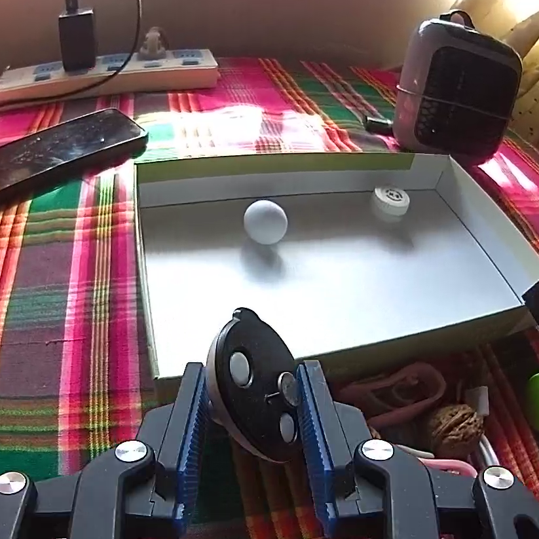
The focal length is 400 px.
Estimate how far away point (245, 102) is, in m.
0.39
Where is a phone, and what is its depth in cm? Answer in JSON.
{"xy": [34, 164], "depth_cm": 26.7}
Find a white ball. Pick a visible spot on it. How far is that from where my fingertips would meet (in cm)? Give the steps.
Where the fingertips would meet: at (249, 375), depth ≈ 13.1 cm
White ball: at (263, 217), depth ≈ 22.9 cm
Ahead = object depth - fingertip depth = 22.9 - 13.1 = 9.8 cm
Right of the fingertips ≈ 0.8 cm
Down from the fingertips ≈ -6.5 cm
Distance = sqrt(ahead^2 + right^2 + down^2) = sqrt(9.8^2 + 0.8^2 + (-6.5)^2) = 11.8 cm
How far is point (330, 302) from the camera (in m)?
0.22
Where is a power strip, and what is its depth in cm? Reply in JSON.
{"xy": [183, 69], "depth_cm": 38.8}
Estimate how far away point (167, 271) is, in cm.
22.0
